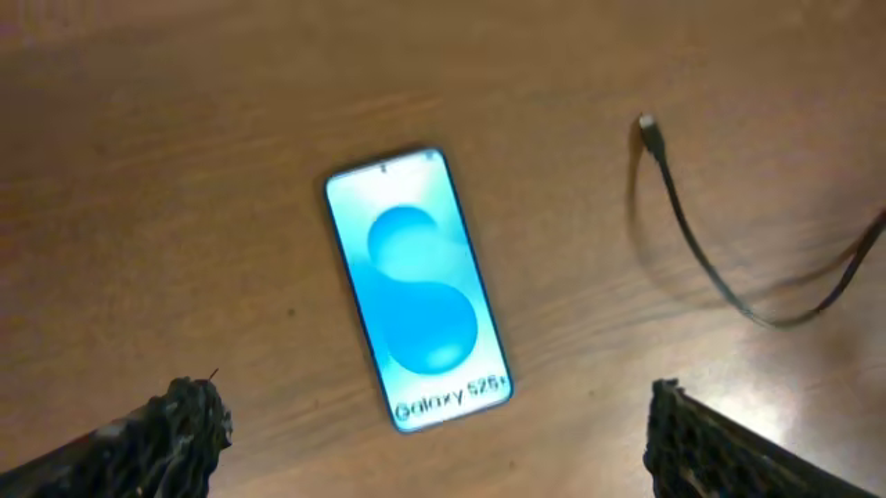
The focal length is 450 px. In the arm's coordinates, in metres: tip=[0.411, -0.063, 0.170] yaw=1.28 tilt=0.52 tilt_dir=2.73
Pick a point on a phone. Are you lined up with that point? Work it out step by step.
Phone: pixel (404, 241)
Going straight down, the gripper lands at: (423, 323)
Error right in the image ≈ -0.012 m
Error up in the image ≈ 0.048 m
Image right, in the arm's axes = (cos(yaw), sin(yaw)) = (cos(1.28), sin(1.28)) = (0.287, 0.958)
Image up, in the arm's axes = (-sin(yaw), cos(yaw)) = (-0.958, 0.287)
Move = error right * image right + error up * image up = -0.012 * (0.287, 0.958) + 0.048 * (-0.958, 0.287) = (-0.049, 0.002) m
Target = tip + move = (0.411, -0.063) + (-0.049, 0.002) = (0.362, -0.061) m
Length of the move = sqrt((-0.049)^2 + 0.002^2) = 0.049 m
Lined up (within 0.02 m)? 0.049 >= 0.02, so no
